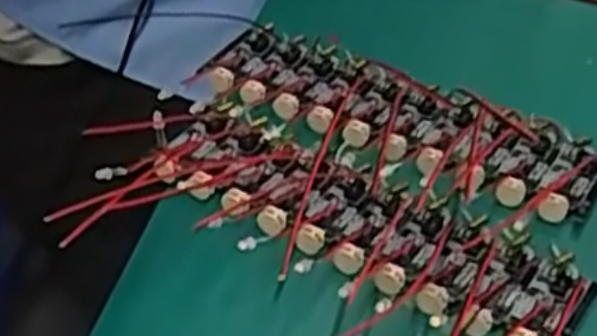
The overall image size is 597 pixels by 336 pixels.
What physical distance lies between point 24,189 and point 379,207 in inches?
17.75

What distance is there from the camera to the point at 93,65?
2.143ft

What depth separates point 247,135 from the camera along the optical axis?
14.77 inches

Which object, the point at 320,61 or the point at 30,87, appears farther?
the point at 30,87

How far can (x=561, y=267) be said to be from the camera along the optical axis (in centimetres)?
33.4

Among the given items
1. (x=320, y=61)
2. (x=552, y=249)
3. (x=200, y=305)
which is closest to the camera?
(x=200, y=305)

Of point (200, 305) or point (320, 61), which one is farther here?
point (320, 61)

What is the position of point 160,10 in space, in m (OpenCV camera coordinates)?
(-0.094, -0.106, 0.660)

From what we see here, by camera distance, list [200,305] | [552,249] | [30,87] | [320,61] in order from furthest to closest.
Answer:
[30,87] → [320,61] → [552,249] → [200,305]

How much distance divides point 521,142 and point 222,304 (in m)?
0.141

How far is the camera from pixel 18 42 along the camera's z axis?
661 millimetres

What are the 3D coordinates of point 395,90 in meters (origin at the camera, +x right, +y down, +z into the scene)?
(0.039, -0.031, 0.401)

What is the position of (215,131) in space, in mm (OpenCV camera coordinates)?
(-33, -14, 379)

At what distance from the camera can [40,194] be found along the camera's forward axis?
0.723 meters

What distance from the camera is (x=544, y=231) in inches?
13.78

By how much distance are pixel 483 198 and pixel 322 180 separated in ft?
0.191

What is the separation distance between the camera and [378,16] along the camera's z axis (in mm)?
659

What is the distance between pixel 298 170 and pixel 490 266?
0.079m

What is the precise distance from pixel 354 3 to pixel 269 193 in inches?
13.42

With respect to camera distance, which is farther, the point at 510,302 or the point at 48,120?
the point at 48,120

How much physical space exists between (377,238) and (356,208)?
1.7 centimetres

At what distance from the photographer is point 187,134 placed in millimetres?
372

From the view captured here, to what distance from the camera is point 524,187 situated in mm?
360
